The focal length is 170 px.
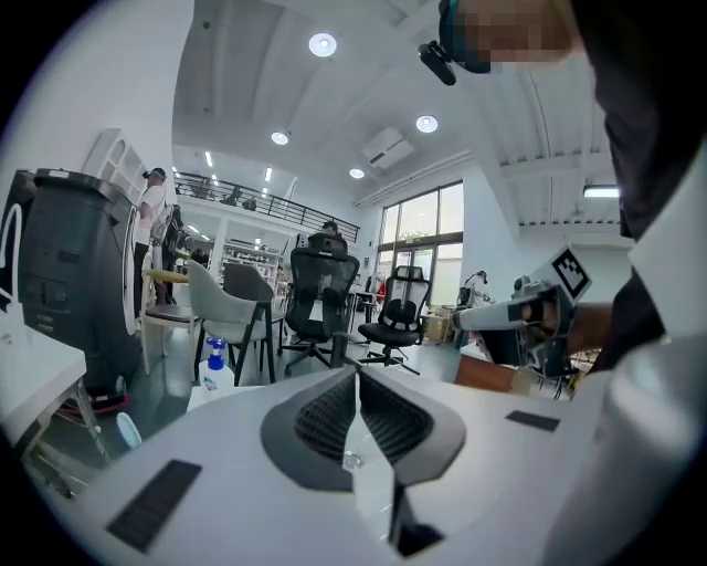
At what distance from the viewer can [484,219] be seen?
3.06 meters

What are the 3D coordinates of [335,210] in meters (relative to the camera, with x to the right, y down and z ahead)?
(-0.727, -2.753, 6.013)

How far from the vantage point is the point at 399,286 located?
188.1cm

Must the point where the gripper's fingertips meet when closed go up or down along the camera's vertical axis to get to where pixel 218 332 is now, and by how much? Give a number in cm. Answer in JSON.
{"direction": "down", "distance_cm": 20.0}

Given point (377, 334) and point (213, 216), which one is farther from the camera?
point (213, 216)

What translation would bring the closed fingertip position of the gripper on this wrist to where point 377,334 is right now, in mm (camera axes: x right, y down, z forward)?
(191, 396, 1299)

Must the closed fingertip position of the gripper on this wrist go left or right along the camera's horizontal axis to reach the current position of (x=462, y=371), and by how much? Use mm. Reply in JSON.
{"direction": "right", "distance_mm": 770}

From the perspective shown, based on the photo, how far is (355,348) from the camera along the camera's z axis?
2.29m

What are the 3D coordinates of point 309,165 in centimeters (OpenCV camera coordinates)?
(-154.1, -407.9, 497.0)

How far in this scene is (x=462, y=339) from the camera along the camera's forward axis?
9.191ft

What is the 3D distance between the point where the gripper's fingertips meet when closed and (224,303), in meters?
0.82

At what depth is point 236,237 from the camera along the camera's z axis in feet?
16.09

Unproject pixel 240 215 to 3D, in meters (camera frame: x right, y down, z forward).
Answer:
(-3.584, -2.138, 4.430)

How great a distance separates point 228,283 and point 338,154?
5615 mm

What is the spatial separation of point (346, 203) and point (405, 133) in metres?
3.31

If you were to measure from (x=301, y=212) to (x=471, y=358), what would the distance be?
20.079 feet

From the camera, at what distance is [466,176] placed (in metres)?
3.41

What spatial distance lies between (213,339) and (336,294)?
107.3 cm

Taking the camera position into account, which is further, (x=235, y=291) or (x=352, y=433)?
(x=235, y=291)

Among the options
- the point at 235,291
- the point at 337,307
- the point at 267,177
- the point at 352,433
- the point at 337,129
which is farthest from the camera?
the point at 267,177

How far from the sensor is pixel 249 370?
1.09 metres

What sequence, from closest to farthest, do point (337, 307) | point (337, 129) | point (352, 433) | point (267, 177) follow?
point (352, 433)
point (337, 307)
point (337, 129)
point (267, 177)

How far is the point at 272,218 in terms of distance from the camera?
490.2 centimetres

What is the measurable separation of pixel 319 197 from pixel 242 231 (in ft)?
9.83

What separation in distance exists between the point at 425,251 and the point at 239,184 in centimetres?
681.0

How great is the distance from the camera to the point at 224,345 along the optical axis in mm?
241

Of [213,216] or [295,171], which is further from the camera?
[295,171]
